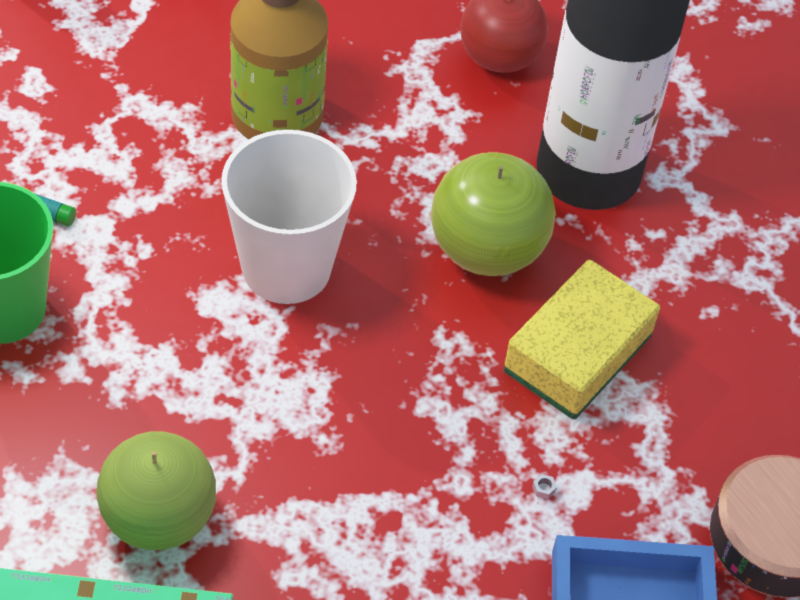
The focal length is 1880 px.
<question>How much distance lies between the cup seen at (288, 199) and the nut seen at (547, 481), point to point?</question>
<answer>Approximately 0.26m</answer>
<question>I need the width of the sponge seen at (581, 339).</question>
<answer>Approximately 0.07m</answer>
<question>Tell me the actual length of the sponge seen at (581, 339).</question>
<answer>Approximately 0.10m</answer>
